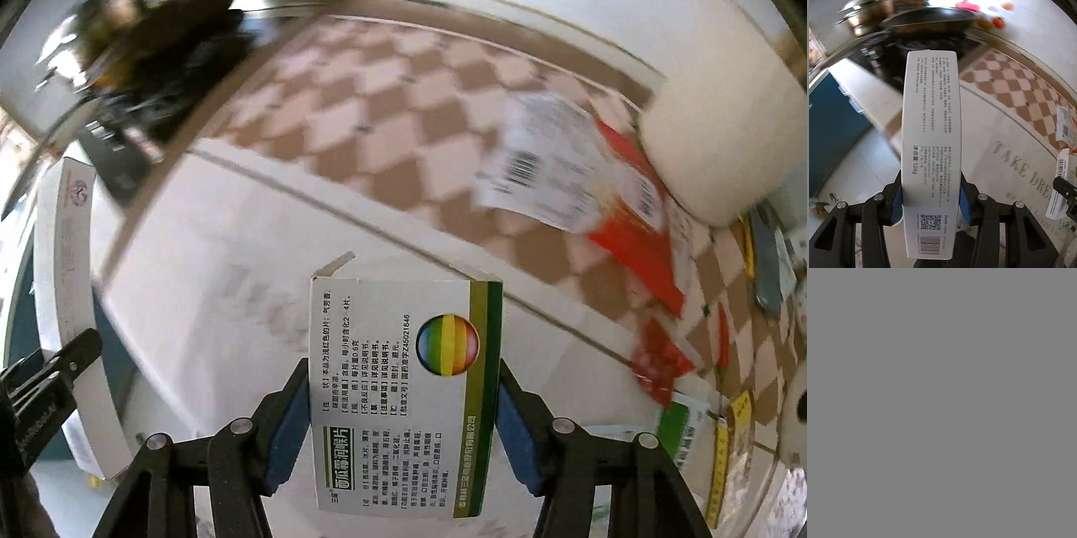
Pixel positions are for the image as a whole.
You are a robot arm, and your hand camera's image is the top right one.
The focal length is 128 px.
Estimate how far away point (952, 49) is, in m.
0.373
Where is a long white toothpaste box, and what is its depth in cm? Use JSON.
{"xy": [931, 131], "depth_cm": 9.7}
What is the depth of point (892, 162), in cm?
108.8
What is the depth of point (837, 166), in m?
1.060
